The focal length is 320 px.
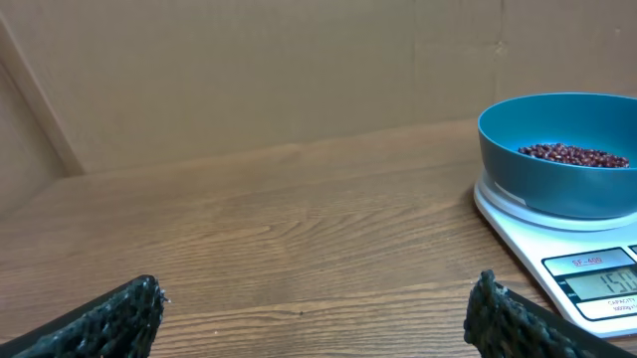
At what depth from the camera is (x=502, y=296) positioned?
0.08 m

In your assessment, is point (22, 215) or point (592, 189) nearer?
point (592, 189)

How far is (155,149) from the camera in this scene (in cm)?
62.7

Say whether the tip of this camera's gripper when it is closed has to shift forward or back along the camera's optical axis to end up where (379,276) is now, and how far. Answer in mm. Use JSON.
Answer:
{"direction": "forward", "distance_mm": 214}

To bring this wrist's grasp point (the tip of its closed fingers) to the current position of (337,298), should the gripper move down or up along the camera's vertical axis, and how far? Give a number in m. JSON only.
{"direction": "down", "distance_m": 0.075}

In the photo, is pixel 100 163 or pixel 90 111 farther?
pixel 100 163

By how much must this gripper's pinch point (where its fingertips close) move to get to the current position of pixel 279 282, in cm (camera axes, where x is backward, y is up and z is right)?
(-22.7, -6.9, -4.1)

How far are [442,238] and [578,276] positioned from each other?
117 millimetres

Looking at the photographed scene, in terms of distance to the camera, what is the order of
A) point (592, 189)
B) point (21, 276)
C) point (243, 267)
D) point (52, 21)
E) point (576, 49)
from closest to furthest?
point (592, 189) < point (243, 267) < point (21, 276) < point (52, 21) < point (576, 49)

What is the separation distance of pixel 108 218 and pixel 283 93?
0.34 meters

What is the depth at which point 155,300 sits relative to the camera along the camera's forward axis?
9.3 cm

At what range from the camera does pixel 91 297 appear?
1.129 ft

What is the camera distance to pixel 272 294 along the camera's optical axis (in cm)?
31.1

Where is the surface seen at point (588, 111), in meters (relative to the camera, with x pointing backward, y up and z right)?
(-0.349, 0.074, 0.292)

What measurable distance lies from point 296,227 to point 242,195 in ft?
0.41

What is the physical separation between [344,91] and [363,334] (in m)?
0.43

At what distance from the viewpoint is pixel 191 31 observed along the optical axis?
0.52 m

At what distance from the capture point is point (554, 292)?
0.25 metres

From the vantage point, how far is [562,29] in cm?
53.7

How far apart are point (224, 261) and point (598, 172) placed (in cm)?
35.1

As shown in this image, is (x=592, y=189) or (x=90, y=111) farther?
(x=90, y=111)

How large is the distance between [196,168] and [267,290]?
1.143 ft

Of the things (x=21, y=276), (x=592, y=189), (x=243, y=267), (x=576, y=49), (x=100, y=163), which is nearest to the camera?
(x=592, y=189)

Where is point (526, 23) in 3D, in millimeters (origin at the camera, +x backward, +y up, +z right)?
(-531, 260, 341)

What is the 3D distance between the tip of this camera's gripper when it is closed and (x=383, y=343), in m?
0.19

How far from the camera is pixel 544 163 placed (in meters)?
0.25

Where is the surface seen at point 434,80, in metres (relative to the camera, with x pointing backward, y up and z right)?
(-0.574, 0.178, 0.202)
